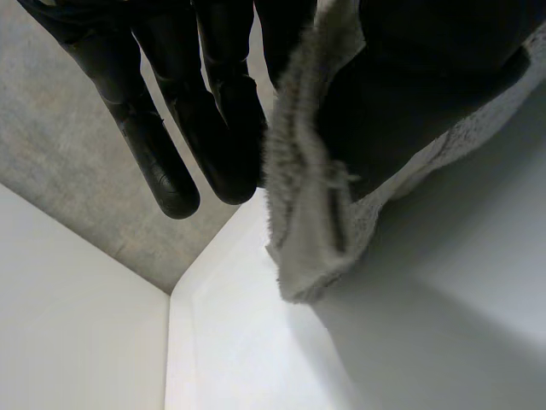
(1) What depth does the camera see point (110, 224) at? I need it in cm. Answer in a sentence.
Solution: The estimated depth of point (110, 224) from the camera is 67.9 cm.
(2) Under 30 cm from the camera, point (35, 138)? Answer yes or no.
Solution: No.
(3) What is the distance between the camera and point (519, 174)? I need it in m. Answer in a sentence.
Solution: Along the camera's viewing axis, point (519, 174) is 0.218 m out.
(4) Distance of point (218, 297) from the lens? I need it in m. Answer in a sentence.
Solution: Point (218, 297) has a depth from the camera of 0.493 m.
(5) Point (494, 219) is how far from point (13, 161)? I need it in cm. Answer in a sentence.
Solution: Point (13, 161) and point (494, 219) are 74.7 cm apart.
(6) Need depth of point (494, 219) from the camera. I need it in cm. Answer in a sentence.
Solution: In this image, the depth of point (494, 219) is roughly 21.2 cm.
